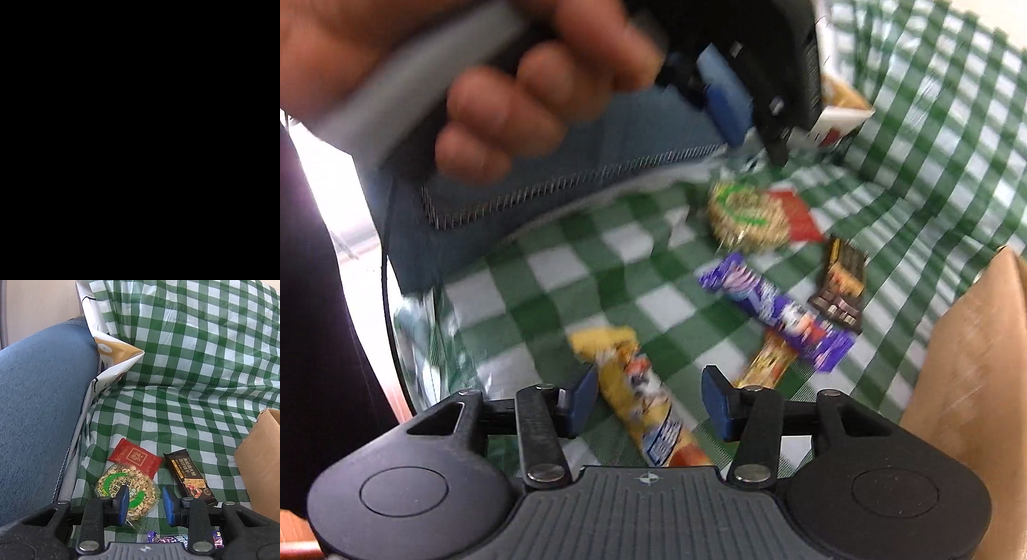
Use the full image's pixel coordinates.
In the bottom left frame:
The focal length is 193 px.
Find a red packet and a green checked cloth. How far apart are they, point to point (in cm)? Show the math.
Red packet: at (135, 458), depth ≈ 31.3 cm
Green checked cloth: at (203, 361), depth ≈ 44.1 cm
Offset across the image ≈ 28.3 cm
Depth offset = 44.1 - 31.3 = 12.8 cm
Straight-line distance = √(offset across the image² + depth offset²) = √(28.3² + 12.8²) = 31.1 cm
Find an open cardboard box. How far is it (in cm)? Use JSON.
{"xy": [279, 462], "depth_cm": 24.4}
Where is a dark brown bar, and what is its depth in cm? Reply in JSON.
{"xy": [189, 478], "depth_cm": 30.0}
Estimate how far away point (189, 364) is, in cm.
44.7
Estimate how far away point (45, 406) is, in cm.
19.0
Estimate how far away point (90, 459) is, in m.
0.301
